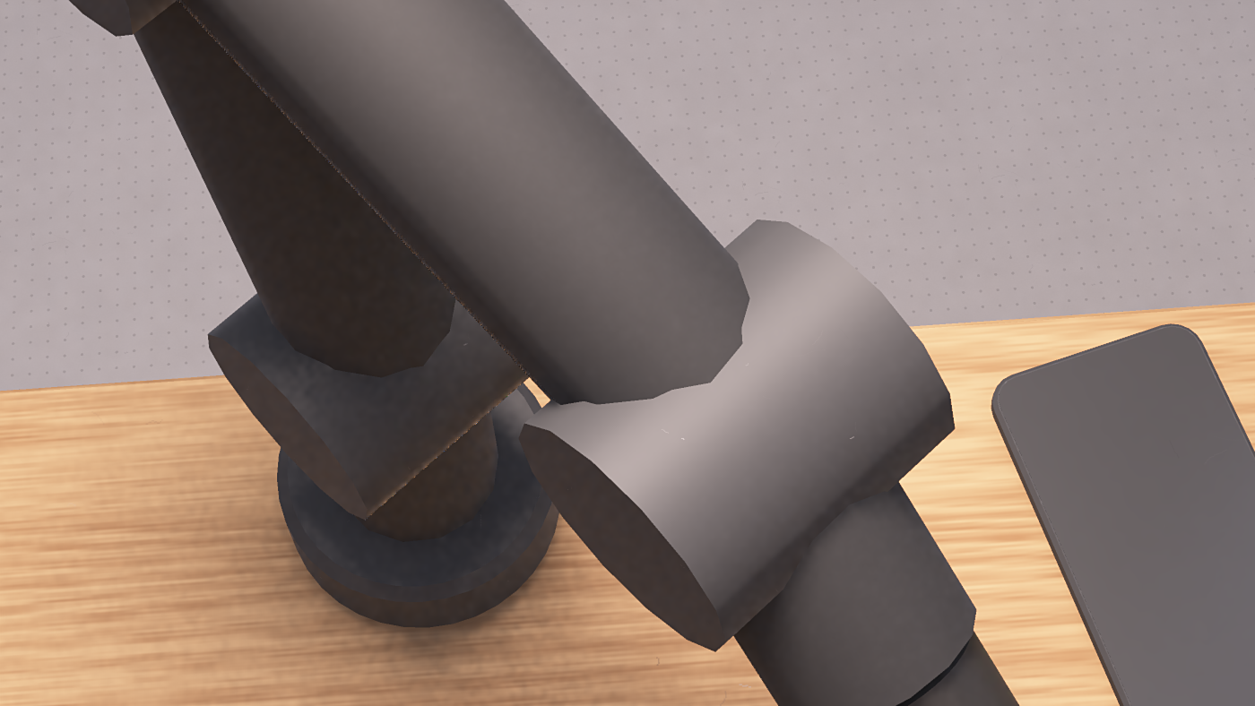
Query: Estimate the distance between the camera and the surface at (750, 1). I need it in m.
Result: Approx. 1.852m.
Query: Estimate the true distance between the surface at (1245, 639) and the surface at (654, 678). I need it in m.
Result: Approx. 0.196m.
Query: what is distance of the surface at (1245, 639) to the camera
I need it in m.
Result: Approx. 0.862m.
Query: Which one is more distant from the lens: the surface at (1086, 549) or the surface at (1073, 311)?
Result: The surface at (1073, 311).
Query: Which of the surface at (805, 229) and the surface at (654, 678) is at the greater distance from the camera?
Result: The surface at (805, 229).
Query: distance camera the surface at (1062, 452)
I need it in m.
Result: Approx. 0.890m.
